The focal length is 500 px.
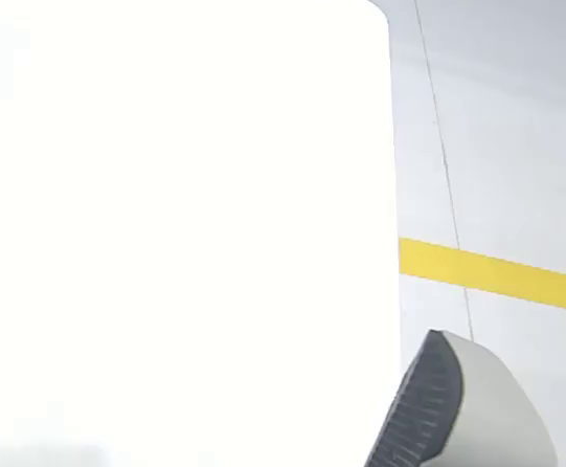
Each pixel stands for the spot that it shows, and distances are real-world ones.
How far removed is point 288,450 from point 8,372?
0.453ft

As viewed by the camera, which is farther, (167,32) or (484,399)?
(167,32)

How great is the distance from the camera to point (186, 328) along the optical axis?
0.251 meters

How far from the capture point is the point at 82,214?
0.886ft

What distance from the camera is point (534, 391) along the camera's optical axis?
103.5 cm

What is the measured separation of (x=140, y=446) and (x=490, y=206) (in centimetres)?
123.4

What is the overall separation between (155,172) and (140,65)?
93 mm

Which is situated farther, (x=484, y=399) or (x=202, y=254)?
(x=202, y=254)

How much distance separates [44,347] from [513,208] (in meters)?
1.295

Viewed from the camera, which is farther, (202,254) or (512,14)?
(512,14)

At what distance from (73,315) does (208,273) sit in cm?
7.6

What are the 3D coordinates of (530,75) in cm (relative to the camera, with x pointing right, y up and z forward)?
(73.5, 45.5, 173.8)

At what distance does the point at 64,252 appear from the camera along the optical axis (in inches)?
9.99

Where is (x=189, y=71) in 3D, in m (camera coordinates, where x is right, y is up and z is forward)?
(-0.065, 0.107, 0.359)

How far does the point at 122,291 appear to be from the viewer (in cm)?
25.2

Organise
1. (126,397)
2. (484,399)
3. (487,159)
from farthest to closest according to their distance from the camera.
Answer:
(487,159)
(126,397)
(484,399)

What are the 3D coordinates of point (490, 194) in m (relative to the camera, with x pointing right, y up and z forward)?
(0.487, 0.076, 1.337)

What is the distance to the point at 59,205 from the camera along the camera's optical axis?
26.9 centimetres

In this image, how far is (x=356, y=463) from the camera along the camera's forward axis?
0.239 meters

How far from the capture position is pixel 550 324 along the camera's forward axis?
45.16 inches

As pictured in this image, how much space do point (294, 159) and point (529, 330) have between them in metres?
0.958

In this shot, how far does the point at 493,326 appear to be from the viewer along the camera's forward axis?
1091 mm

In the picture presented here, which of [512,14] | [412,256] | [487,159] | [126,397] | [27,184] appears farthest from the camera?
[512,14]
